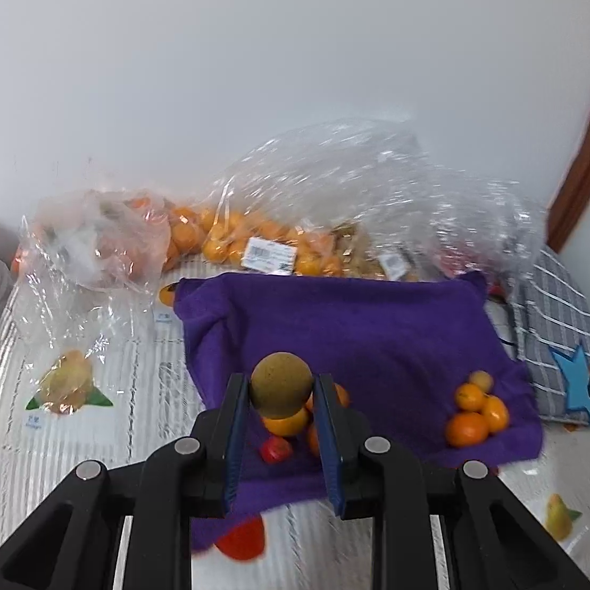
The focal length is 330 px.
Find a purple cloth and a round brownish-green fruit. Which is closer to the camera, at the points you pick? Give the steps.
Purple cloth: at (401, 345), depth ~ 34.4 cm
Round brownish-green fruit: at (280, 381), depth ~ 11.4 cm
Depths: 11.4 < 34.4
Closer to the camera: round brownish-green fruit
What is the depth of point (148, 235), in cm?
33.0
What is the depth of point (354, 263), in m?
0.391
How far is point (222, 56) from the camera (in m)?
0.298
